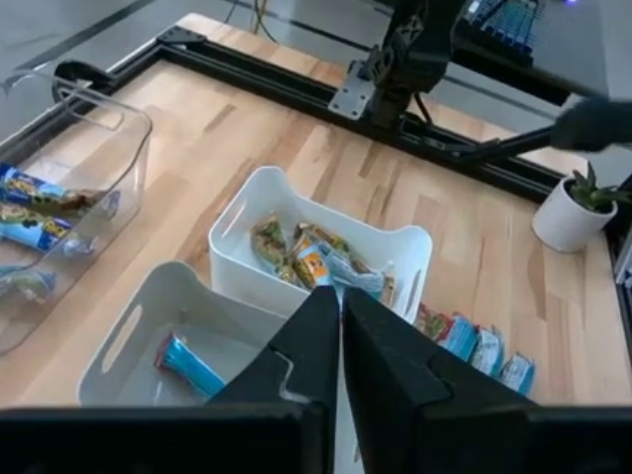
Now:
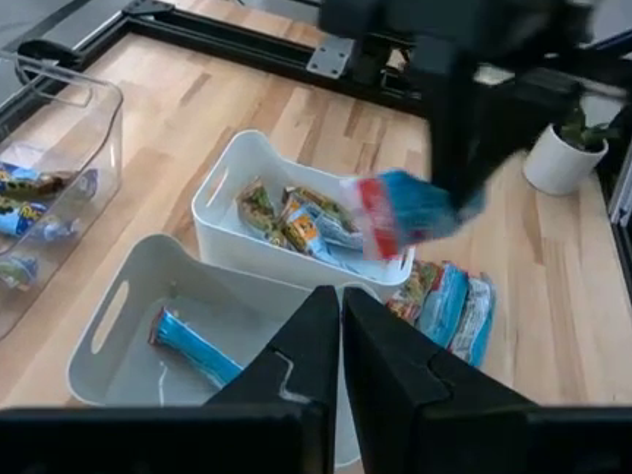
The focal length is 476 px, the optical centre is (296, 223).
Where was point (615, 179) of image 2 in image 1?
[622, 241]
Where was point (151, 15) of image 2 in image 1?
[183, 44]
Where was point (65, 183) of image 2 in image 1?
[88, 202]
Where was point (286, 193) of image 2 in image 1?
[298, 230]
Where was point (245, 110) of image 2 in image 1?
[265, 143]
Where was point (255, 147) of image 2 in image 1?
[273, 182]
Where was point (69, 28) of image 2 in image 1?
[101, 45]
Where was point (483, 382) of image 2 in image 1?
on the gripper
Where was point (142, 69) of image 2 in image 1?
[170, 96]
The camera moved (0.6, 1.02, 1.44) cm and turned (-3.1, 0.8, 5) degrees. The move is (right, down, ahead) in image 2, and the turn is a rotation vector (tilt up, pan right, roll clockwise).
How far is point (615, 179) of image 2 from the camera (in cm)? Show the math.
Match in image 1: (622, 241)
Lens distortion: small
With the camera's turn undone = (622, 241) rotated by (3.1, -0.8, -5) degrees = (612, 187)
Disparity in y = 187 − 179 = 8 px, too small to triangulate
Depth ≈ 62.2 cm
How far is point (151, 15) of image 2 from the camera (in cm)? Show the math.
Match in image 1: (183, 44)
Lens distortion: small
With the camera's turn undone = (183, 44) rotated by (3.1, -0.8, -5) degrees = (157, 24)
Disparity in y = 24 − 15 = 9 px, too small to triangulate
Depth ≈ 72.2 cm
